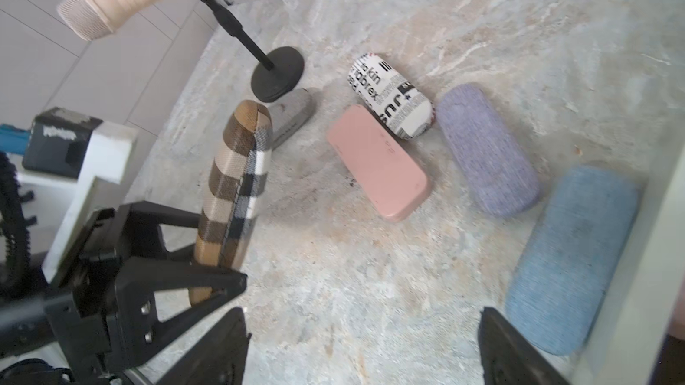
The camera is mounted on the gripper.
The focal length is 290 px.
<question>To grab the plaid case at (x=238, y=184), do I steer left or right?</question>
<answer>The answer is left.</answer>
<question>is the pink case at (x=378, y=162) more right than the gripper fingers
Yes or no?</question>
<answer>Yes.</answer>
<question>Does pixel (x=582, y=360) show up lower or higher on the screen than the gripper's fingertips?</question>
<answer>In the picture, pixel (x=582, y=360) appears lower than the gripper's fingertips.</answer>
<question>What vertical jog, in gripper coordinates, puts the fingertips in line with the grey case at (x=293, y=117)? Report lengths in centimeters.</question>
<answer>For the arm to point straight at the grey case at (x=293, y=117), its up/down shift in the gripper frame is 7.5 centimeters down.</answer>
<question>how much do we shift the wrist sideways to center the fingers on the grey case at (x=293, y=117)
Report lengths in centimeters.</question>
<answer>Should be 10.9 centimeters left.</answer>
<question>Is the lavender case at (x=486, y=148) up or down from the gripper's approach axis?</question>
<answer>Shift down.</answer>
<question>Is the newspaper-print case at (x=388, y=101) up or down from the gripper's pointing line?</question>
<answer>Go down.</answer>
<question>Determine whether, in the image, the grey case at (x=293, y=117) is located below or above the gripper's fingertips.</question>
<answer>In the image, the grey case at (x=293, y=117) is above the gripper's fingertips.</answer>
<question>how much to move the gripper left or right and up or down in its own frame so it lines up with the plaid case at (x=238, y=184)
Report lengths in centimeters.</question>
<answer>It's 8.8 centimeters left and 2.6 centimeters down in the gripper's frame.</answer>
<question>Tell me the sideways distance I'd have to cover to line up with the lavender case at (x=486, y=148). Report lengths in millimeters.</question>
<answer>Just about 138 millimeters right.</answer>
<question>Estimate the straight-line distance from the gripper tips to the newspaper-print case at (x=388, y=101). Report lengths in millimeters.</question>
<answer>The gap is 324 millimeters.</answer>
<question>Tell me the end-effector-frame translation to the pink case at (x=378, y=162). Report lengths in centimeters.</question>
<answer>Measured from the fingertips in the gripper's frame, the pink case at (x=378, y=162) lies 2.3 centimeters right, 8.8 centimeters down and 26.7 centimeters forward.</answer>
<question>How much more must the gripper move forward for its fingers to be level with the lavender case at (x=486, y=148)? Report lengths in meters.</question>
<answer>Roughly 0.227 meters.</answer>
